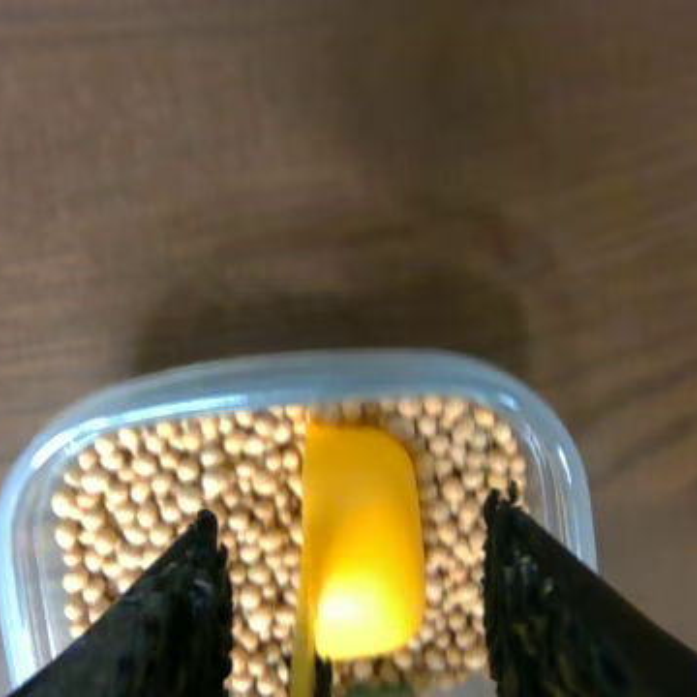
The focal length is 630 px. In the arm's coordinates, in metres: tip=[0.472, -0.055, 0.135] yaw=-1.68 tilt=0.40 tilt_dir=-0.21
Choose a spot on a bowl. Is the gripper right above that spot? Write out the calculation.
Bowl: at (318, 376)
Going straight down, the gripper lands at: (326, 463)
Gap right in the picture: about -0.002 m
Gap up in the picture: about 0.024 m
Picture right, in the arm's axes = (cos(yaw), sin(yaw)) = (cos(-1.68), sin(-1.68)) = (-0.109, -0.994)
Picture up, in the arm's axes = (-sin(yaw), cos(yaw)) = (0.994, -0.109)
Move = gap right * picture right + gap up * picture up = -0.002 * (-0.109, -0.994) + 0.024 * (0.994, -0.109) = (0.024, -0.001) m
New position = tip + move = (0.472, -0.055) + (0.024, -0.001) = (0.496, -0.056) m
Distance to move = sqrt(0.024^2 + (-0.001)^2) = 0.024 m
Lined up (within 0.02 m)? 0.024 >= 0.02, so no
